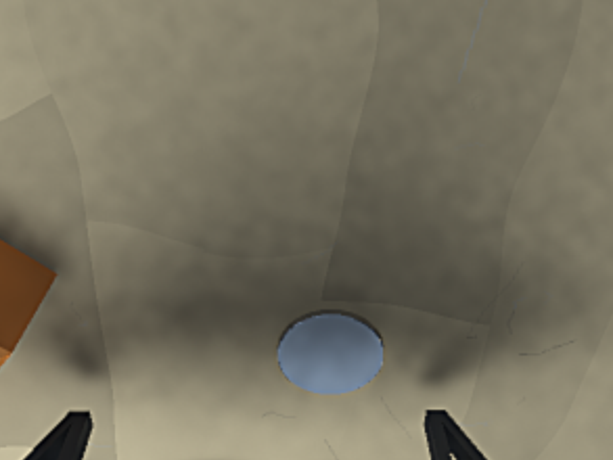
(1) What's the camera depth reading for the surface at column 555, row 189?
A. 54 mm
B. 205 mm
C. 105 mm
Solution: C. 105 mm
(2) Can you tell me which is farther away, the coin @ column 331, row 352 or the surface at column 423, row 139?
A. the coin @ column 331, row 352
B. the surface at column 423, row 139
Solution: A. the coin @ column 331, row 352
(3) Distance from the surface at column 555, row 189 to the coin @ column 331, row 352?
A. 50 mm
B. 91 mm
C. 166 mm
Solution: A. 50 mm
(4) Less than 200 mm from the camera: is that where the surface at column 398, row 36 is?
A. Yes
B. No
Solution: A. Yes
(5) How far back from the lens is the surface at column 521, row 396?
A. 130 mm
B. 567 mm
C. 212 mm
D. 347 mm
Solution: A. 130 mm
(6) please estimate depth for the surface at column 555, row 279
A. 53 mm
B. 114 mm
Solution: B. 114 mm
